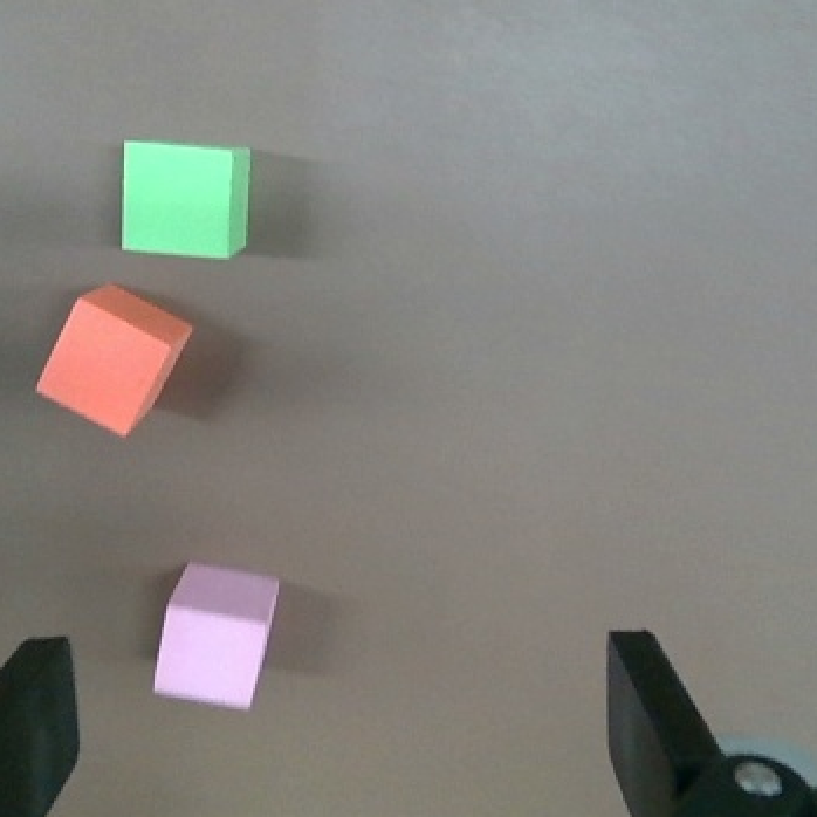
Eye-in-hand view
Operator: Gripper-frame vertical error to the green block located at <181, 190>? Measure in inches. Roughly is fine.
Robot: up: 4
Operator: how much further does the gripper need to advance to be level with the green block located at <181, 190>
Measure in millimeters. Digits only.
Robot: 343
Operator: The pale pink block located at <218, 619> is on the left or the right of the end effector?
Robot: left
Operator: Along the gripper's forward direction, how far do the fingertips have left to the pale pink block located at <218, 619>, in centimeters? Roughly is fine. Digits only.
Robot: 37
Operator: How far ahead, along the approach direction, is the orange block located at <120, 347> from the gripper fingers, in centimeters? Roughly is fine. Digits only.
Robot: 36
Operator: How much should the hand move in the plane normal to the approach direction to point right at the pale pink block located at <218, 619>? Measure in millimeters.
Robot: left: 99 and down: 168
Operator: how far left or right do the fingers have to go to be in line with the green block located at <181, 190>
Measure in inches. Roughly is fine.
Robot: left: 4
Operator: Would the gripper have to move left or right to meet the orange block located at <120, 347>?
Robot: left
